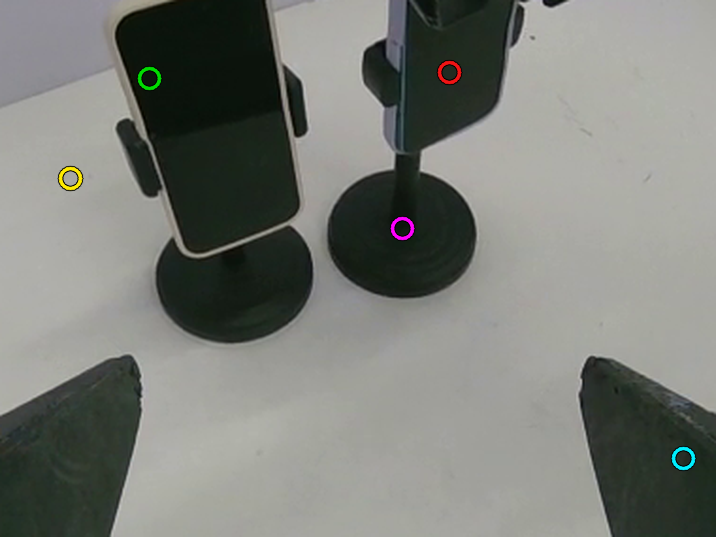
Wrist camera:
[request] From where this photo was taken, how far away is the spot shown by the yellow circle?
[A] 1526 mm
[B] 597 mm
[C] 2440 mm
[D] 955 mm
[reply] B
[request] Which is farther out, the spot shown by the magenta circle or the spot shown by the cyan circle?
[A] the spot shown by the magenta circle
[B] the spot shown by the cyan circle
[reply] A
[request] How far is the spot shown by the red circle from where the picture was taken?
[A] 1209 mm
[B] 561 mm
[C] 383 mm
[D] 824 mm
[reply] C
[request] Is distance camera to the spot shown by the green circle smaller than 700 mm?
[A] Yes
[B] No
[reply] A
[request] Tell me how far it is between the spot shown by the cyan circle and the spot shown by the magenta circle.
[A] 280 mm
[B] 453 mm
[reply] B
